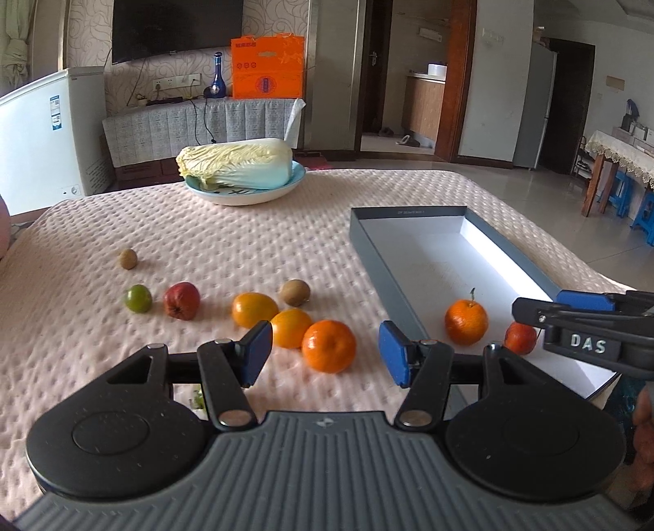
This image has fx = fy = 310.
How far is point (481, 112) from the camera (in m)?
2.31
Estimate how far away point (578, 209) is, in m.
2.06
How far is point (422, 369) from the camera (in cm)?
8.2
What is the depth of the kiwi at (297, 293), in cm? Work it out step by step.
Actual size ≈ 2.7 cm
Endpoints: (282, 285), (308, 300)
Apparent size = √((308 - 282)² + (300 - 285)²) = 30 px
Depth = focal length · actual size / apparent size = 310 · 2.7 / 30 = 27.9 cm
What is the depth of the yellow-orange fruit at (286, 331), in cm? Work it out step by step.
Actual size ≈ 3.3 cm
Endpoints: (279, 347), (298, 309)
Apparent size = √((298 - 279)² + (347 - 309)²) = 42 px
Depth = focal length · actual size / apparent size = 310 · 3.3 / 42 = 24.4 cm
